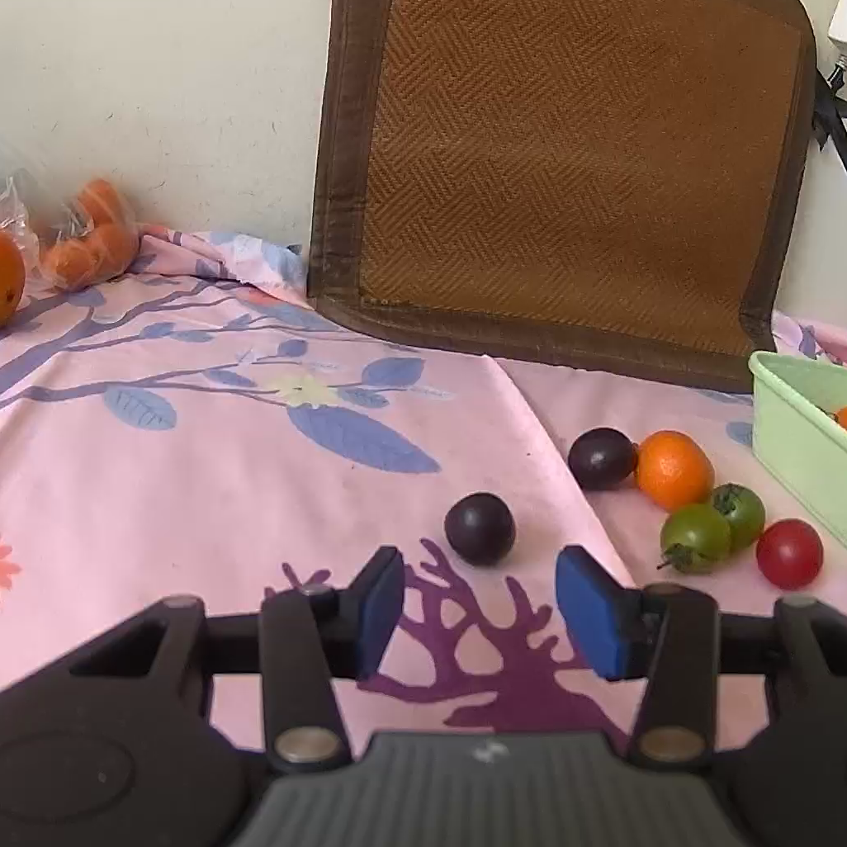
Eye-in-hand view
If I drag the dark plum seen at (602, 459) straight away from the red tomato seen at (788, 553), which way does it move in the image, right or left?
left
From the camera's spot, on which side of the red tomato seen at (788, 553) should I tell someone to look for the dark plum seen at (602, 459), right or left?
left
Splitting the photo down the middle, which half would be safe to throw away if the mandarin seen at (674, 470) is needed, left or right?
left
